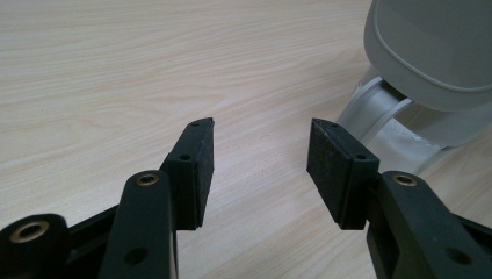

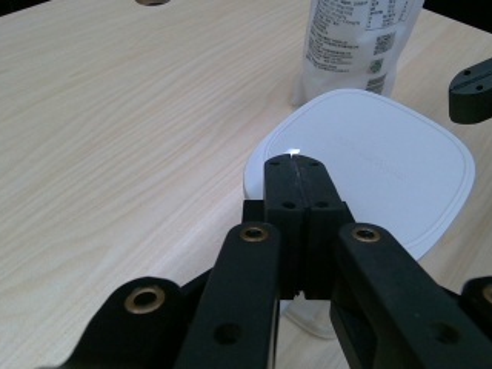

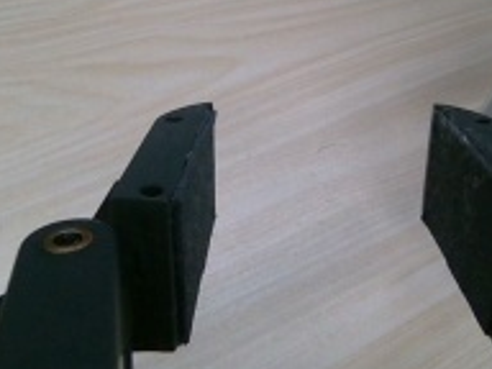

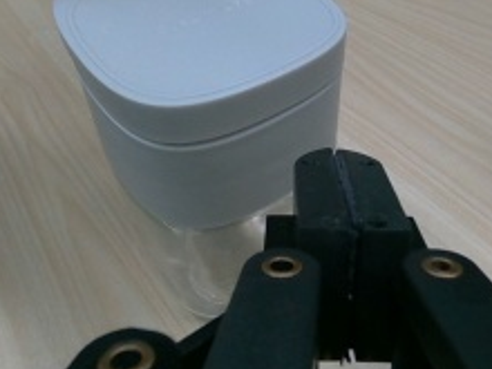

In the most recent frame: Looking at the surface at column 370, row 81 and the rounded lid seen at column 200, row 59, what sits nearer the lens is the rounded lid seen at column 200, row 59.
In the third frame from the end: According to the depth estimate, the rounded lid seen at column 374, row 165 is 11.7 cm from the camera.
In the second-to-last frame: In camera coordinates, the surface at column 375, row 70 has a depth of 25.6 cm.
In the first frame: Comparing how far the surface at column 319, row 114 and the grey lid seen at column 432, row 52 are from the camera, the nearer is the grey lid seen at column 432, row 52.
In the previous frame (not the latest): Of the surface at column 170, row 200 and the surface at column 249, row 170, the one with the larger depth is the surface at column 249, row 170.
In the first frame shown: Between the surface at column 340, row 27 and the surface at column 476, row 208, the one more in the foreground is the surface at column 476, row 208.
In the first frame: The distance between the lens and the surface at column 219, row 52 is 29.8 cm.
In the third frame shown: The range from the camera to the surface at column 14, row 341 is 6.1 cm.
